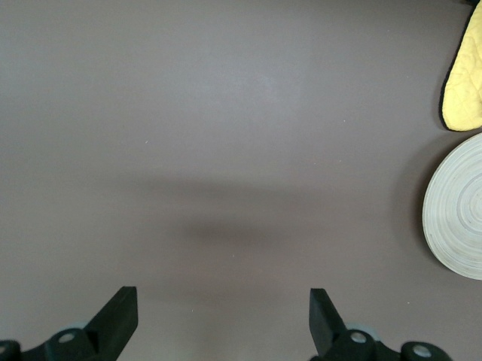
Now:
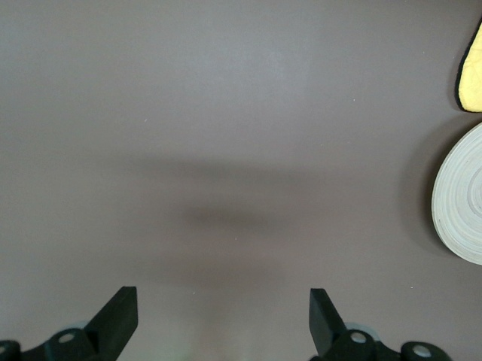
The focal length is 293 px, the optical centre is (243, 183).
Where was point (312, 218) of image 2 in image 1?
[308, 234]
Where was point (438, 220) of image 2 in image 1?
[430, 235]
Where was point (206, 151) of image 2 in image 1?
[204, 171]
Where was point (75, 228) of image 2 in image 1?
[77, 246]
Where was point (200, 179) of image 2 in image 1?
[199, 197]
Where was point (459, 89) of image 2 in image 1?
[443, 110]
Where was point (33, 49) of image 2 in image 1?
[42, 77]
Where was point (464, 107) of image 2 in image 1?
[448, 127]
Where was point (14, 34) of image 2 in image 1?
[26, 64]
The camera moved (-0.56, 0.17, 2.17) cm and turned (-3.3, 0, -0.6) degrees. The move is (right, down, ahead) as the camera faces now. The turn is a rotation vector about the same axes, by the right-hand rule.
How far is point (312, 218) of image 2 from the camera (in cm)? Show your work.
In image 1: (308, 234)
Lens distortion: small
Corrected for the turn = (308, 234) rotated by (3.3, 0, 0.6) degrees = (307, 217)
Parallax in x = 307 - 312 = -5 px, too small to triangulate
Depth ≈ 56.5 cm
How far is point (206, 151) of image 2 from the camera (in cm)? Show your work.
In image 1: (204, 171)
Lens distortion: small
Corrected for the turn = (204, 171) rotated by (3.3, 0, 0.6) degrees = (204, 154)
Parallax in y = 154 - 151 = 3 px, too small to triangulate
Depth ≈ 52.6 cm
